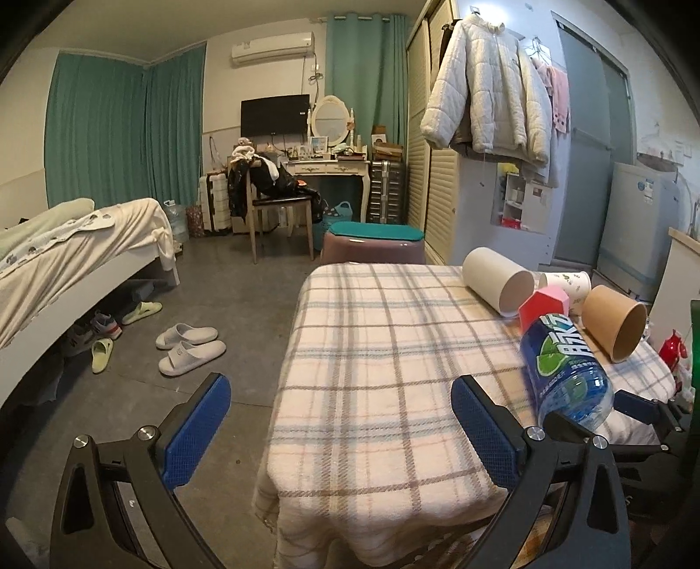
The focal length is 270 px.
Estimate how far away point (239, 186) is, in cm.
160.3
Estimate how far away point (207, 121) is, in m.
2.302
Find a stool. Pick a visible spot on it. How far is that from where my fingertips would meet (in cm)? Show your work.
Where the fingertips would meet: at (339, 369), depth: about 13.1 cm
Stool: at (348, 241), depth: about 77.8 cm
Ahead = object depth - fingertip depth = 77.8 - 13.1 = 64.7 cm
Right of the fingertips: about 2.6 cm
Down from the fingertips: about -20.4 cm
Straight-line distance = sqrt(ahead^2 + right^2 + down^2) = sqrt(64.7^2 + 2.6^2 + (-20.4)^2) = 67.9 cm
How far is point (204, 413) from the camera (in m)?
0.081
